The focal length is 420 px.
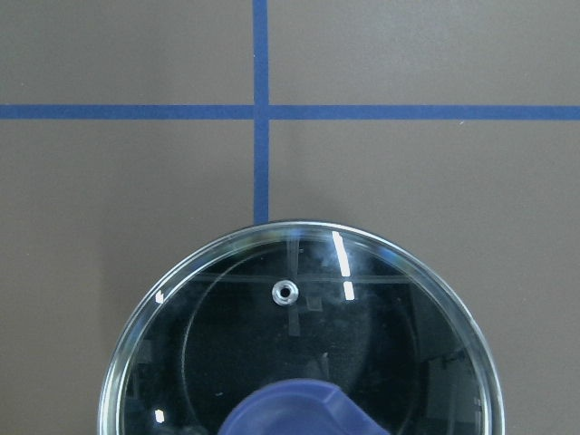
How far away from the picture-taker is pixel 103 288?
278 millimetres

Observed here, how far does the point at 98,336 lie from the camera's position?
0.28 metres

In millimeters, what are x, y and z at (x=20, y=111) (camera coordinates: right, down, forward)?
(-184, -73, 286)

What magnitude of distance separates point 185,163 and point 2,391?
0.19 metres

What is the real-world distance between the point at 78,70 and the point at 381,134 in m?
0.21

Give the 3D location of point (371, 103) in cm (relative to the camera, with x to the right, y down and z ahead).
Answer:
(5.6, -7.9, 28.9)

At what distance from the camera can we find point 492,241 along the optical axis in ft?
0.93

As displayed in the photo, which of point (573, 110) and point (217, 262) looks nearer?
point (217, 262)

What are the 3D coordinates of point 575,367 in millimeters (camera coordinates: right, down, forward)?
(190, 99, 278)

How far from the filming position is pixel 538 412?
0.905 feet

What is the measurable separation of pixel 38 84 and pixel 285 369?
25.1cm

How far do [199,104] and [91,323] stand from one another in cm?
16.3

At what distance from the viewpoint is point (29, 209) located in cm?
28.2

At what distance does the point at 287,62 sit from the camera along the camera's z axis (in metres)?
0.29

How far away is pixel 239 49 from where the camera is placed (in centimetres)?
29.0

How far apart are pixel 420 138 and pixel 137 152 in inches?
7.60

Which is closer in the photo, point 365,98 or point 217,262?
point 217,262

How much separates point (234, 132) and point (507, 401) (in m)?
0.25

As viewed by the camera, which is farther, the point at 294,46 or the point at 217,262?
the point at 294,46

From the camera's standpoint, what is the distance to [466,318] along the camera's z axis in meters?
0.23

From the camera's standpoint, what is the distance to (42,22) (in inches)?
11.44
